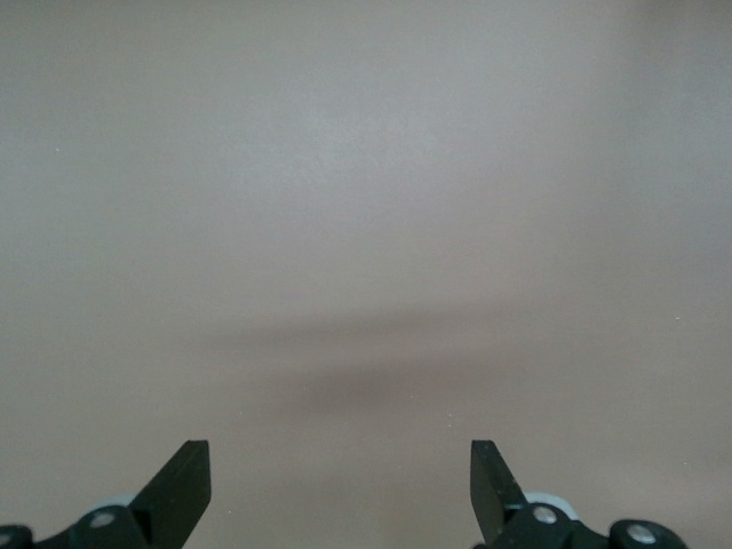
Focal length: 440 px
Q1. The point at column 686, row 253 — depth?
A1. 59.1 cm

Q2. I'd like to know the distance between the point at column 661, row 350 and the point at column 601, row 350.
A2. 8.7 cm

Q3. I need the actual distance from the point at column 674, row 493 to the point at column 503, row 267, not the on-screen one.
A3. 43.3 cm

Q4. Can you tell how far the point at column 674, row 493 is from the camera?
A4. 64.8 cm

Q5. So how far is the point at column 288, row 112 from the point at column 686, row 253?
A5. 55.6 cm

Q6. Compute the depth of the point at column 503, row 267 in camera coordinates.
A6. 58.8 cm

